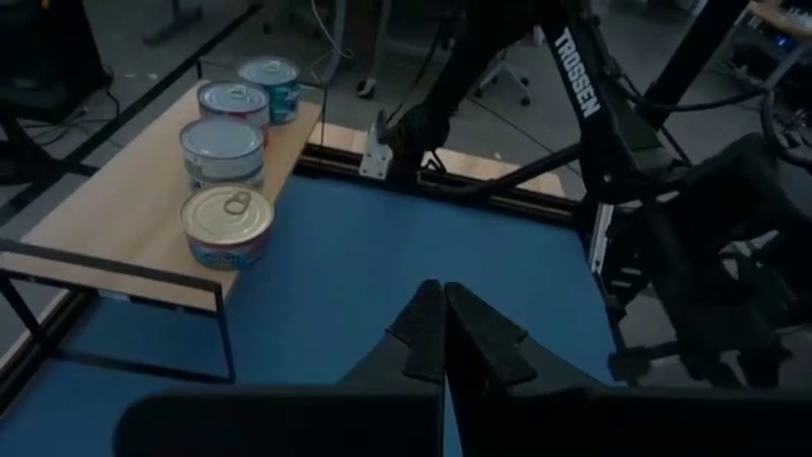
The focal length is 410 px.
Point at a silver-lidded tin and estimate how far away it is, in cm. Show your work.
Location: (221, 140)
Edge pixels: (185, 154), (263, 151)
Size in the image = sqrt((263 - 185)^2 + (154 - 151)^2) = 78 px
Real size: about 7.9 cm
Distance = focal length * real size / size in the image = 410 * 7.9 / 78 = 41.5 cm
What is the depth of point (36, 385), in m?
0.43
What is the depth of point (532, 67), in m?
3.83
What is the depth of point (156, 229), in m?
0.42
